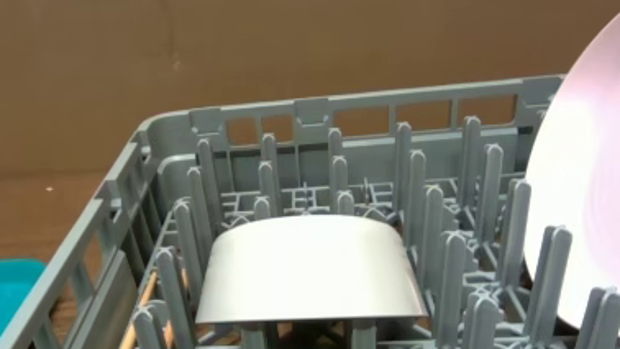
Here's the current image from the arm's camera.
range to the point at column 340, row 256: 0.234 meters
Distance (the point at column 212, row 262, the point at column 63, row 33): 0.414 meters
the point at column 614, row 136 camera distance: 0.350 meters
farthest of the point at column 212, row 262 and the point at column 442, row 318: The point at column 442, row 318
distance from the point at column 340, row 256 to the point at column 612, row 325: 0.120 meters
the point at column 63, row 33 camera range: 0.556 meters
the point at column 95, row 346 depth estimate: 0.290 meters
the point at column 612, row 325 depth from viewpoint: 0.244 meters
